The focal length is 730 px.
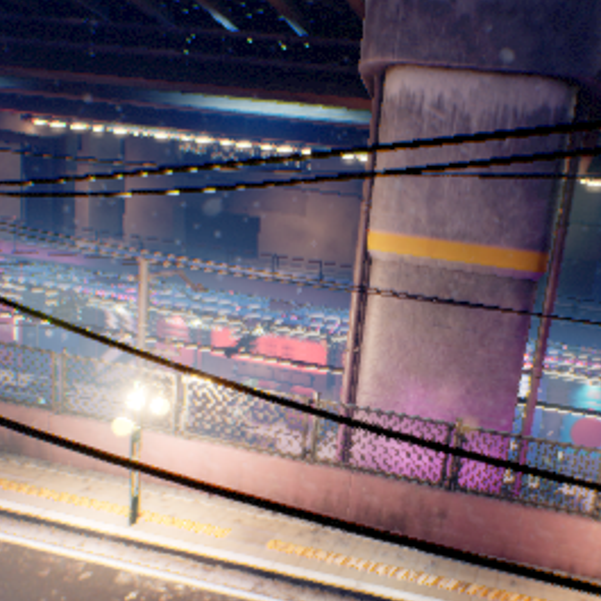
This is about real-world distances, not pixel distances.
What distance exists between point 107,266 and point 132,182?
2395 cm

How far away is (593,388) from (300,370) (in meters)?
14.4

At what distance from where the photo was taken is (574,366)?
3270 cm

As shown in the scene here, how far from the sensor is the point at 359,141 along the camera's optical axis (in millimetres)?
34531

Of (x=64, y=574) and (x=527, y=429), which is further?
(x=527, y=429)

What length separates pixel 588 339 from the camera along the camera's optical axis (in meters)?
32.4

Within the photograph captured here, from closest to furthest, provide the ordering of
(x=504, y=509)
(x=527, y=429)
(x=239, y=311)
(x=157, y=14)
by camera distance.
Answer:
1. (x=504, y=509)
2. (x=527, y=429)
3. (x=157, y=14)
4. (x=239, y=311)

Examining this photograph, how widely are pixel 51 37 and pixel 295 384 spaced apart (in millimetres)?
21368

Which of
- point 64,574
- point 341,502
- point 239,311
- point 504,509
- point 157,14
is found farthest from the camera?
point 239,311

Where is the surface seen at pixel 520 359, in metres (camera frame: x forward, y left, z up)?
(12.93, -4.09, -1.13)

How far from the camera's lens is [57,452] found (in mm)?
14376

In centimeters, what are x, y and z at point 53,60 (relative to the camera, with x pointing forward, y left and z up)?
(2017, 606, 584)

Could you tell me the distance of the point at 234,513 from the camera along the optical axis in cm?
1275

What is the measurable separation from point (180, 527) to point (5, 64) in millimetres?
14031

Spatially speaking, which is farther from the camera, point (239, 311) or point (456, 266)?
point (239, 311)

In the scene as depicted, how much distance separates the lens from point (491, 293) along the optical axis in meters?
12.9

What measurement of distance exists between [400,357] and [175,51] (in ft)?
33.0

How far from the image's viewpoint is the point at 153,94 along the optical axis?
999 inches

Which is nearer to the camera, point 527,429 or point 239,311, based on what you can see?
point 527,429

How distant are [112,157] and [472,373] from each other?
5801 cm

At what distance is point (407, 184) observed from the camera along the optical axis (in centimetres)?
1318

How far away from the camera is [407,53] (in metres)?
12.9

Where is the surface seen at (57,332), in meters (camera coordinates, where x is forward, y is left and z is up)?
(41.88, 13.08, -2.12)
